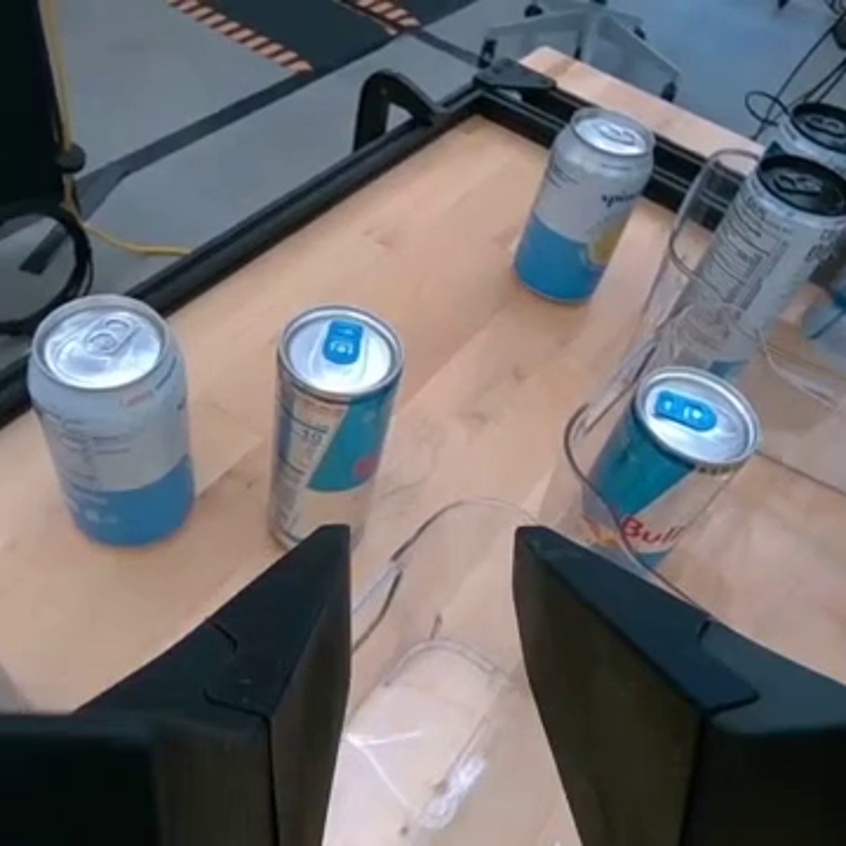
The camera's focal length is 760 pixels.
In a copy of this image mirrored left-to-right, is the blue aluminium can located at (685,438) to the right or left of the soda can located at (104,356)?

left

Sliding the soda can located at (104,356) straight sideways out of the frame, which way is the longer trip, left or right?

right

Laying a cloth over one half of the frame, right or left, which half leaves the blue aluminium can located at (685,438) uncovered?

left

